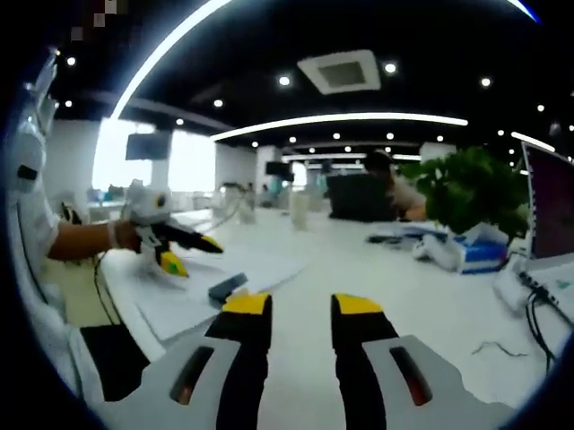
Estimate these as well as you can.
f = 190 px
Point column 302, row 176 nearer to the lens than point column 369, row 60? no
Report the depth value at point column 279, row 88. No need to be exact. 10 feet
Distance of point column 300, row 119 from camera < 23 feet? yes
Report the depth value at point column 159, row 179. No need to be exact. 12 feet
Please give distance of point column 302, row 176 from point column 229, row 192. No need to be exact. 15 feet
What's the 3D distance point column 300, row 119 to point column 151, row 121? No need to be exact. 13 feet
